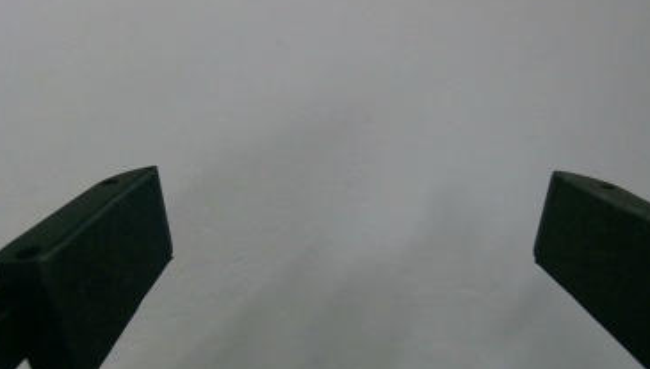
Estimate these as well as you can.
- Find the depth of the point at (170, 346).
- 13.0 cm.
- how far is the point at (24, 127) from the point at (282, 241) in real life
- 14.1 cm.
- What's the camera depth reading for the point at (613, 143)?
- 15.8 cm.
